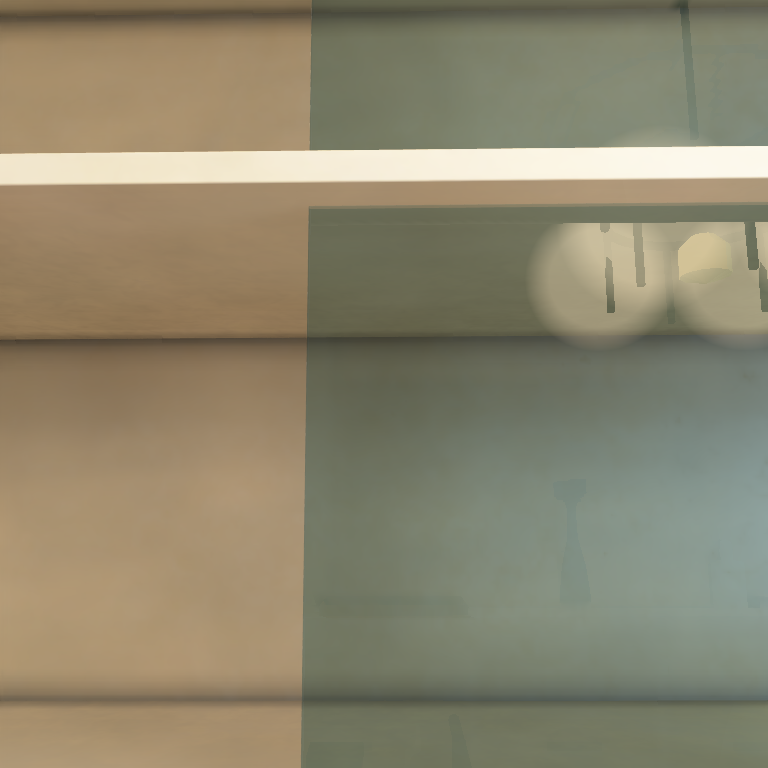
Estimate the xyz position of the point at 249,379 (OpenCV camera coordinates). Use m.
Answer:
(-0.185, -0.006, 0.995)

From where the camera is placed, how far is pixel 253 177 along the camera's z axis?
0.521 meters

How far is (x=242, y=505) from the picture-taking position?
0.967 meters

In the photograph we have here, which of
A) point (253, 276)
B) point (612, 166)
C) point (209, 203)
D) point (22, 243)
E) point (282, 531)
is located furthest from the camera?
point (282, 531)

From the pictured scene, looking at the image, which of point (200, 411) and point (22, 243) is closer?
point (22, 243)

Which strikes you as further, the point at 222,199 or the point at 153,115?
the point at 153,115

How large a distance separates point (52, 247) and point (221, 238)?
15.8 cm

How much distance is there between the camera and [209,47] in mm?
1079

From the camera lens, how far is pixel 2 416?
39.04 inches

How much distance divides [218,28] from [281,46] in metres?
0.100

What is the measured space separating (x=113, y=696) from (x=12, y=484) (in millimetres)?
311

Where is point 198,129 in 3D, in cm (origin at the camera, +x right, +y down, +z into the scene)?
(-27.1, -37.2, 105.8)

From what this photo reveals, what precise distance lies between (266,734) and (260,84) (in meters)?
0.872

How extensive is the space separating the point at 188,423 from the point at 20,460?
0.232m

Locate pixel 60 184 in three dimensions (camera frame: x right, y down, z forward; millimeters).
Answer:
(-234, -144, 523)

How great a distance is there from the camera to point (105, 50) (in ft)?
3.545

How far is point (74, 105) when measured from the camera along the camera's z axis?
1.067m

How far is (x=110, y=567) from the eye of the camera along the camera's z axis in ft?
3.137

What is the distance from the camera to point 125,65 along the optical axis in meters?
1.076

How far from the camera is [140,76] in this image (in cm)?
107.3

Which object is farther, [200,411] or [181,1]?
[181,1]

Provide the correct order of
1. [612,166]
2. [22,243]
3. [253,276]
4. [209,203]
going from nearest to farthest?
[612,166] < [209,203] < [22,243] < [253,276]

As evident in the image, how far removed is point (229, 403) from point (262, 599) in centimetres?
26.4
